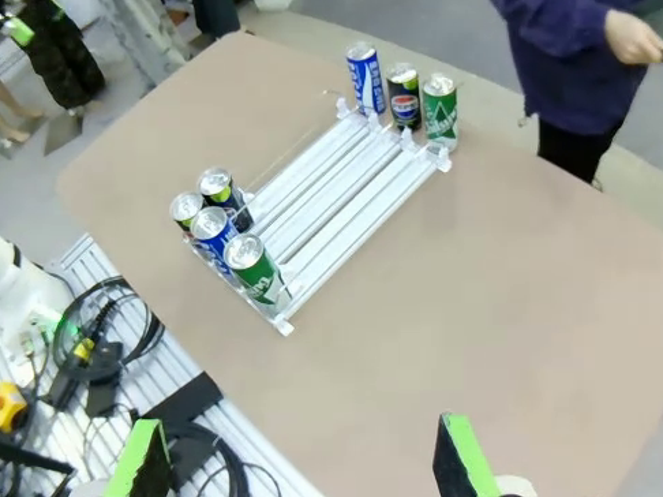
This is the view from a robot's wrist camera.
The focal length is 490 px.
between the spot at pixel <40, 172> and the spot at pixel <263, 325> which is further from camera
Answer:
spot at pixel <40, 172>
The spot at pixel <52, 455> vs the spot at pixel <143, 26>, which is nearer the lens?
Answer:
spot at pixel <52, 455>
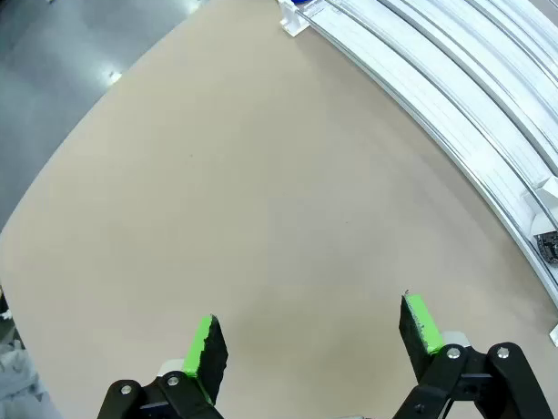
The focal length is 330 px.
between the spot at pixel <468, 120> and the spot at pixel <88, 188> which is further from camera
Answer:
spot at pixel <88, 188>
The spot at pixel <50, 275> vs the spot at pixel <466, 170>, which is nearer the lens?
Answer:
spot at pixel <466, 170>
